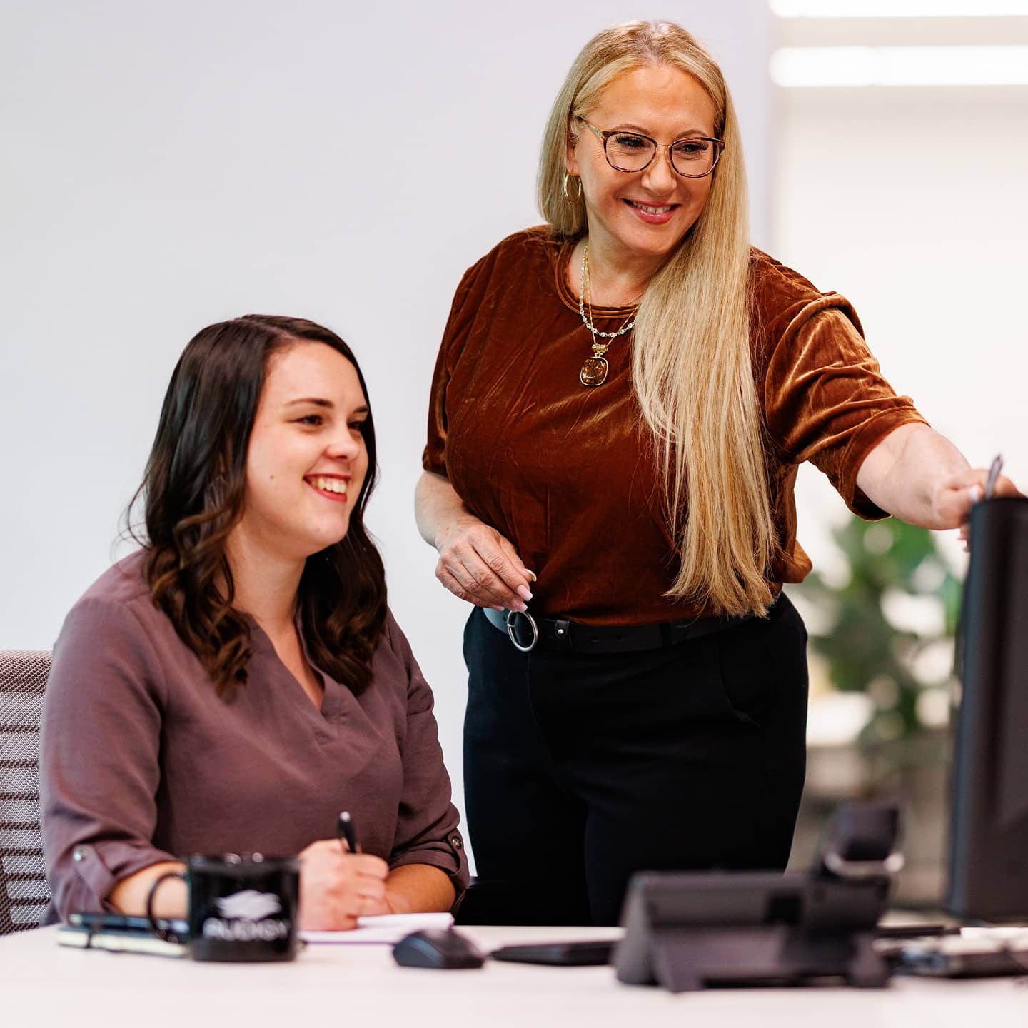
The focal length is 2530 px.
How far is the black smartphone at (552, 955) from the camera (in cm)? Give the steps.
Edges: (488, 957), (614, 951)
Physical span across the view ≈ 11.0 cm
Span in the image = √((614 - 488)² + (957 - 951)²) = 126 px
Distance = focal length · physical span / span in the image = 2530 · 11.0 / 126 = 220.9 cm
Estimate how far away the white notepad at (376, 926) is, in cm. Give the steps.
Edges: (299, 937), (453, 924)
Physical span across the view ≈ 14.2 cm
Span in the image = √((453 - 299)² + (937 - 924)²) = 155 px
Distance = focal length · physical span / span in the image = 2530 · 14.2 / 155 = 231.8 cm
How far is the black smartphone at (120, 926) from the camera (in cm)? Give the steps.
Edges: (67, 921), (188, 931)
Physical span across the view ≈ 10.8 cm
Span in the image = √((188 - 67)² + (931 - 921)²) = 121 px
Distance = focal length · physical span / span in the image = 2530 · 10.8 / 121 = 225.8 cm
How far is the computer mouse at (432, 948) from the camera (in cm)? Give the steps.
Edges: (391, 953), (482, 953)
Physical span across the view ≈ 7.8 cm
Span in the image = 482 - 391 = 91 px
Distance = focal length · physical span / span in the image = 2530 · 7.8 / 91 = 216.9 cm
